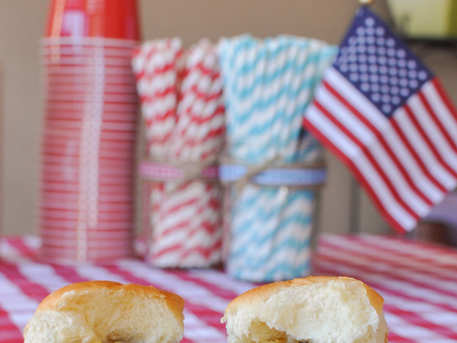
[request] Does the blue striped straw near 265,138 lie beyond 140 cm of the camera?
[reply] nope
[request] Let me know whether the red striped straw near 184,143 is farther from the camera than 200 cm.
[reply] nope
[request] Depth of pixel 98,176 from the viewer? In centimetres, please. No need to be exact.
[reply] Roughly 115 cm.
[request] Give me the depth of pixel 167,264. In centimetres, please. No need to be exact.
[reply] About 115 cm from the camera.
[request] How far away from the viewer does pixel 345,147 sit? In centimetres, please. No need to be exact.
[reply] Maybe 102 cm.
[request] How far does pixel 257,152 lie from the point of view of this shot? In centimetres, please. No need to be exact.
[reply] Depth: 103 cm.
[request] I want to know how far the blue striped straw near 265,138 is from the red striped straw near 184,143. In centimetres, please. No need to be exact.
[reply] Straight line: 9 cm.
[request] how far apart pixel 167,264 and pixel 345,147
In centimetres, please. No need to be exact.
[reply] It's about 22 cm.
